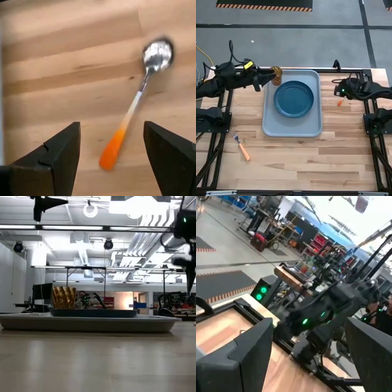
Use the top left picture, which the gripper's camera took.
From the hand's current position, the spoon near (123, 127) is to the right.
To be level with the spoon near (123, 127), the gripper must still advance 3 inches.
